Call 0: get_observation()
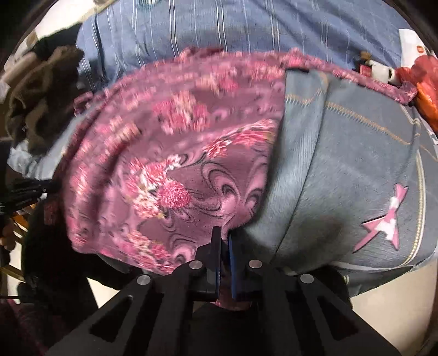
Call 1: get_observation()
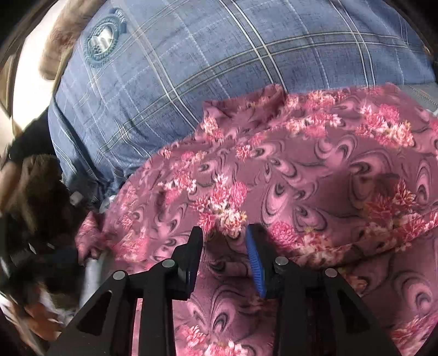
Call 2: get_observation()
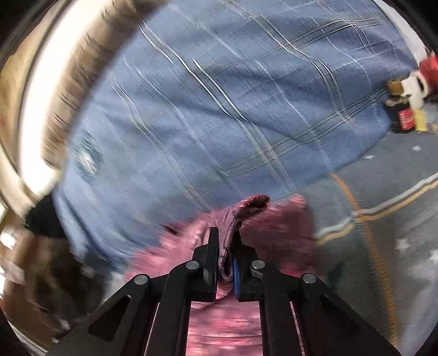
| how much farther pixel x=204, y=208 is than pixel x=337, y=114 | 4.5 inches. |
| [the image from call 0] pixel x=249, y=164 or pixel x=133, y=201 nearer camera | Pixel x=249, y=164. |
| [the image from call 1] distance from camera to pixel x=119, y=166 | 14.0 inches. |
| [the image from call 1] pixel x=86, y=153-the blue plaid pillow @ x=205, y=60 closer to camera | The blue plaid pillow @ x=205, y=60. |
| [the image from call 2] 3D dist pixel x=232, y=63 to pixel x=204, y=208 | 9.9 inches. |
